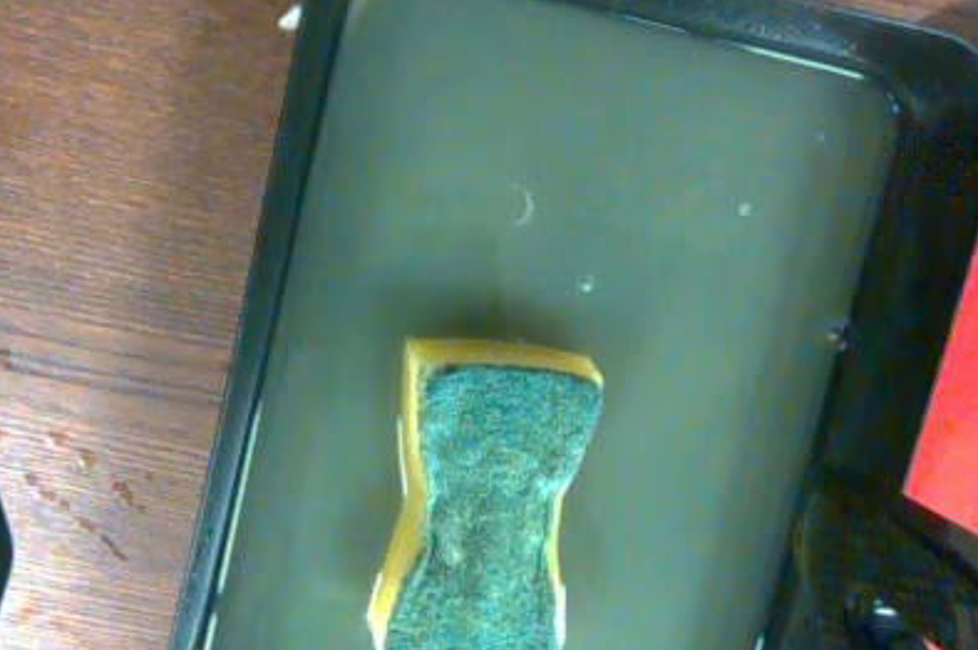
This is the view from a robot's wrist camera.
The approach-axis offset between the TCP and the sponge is 11 centimetres.
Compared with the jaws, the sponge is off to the right.
